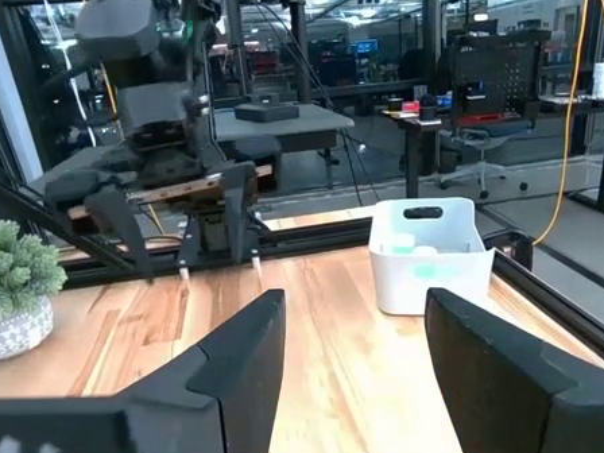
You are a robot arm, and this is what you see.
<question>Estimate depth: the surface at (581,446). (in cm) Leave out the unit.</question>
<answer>5.1</answer>
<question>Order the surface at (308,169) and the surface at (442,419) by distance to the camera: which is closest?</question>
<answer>surface at (442,419)</answer>
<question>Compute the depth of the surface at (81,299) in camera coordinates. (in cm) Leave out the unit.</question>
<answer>61.8</answer>
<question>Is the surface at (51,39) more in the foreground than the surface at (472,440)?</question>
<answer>no</answer>
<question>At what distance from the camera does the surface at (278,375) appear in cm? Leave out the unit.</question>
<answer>9.4</answer>
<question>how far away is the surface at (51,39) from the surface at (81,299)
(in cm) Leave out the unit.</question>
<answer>347.1</answer>
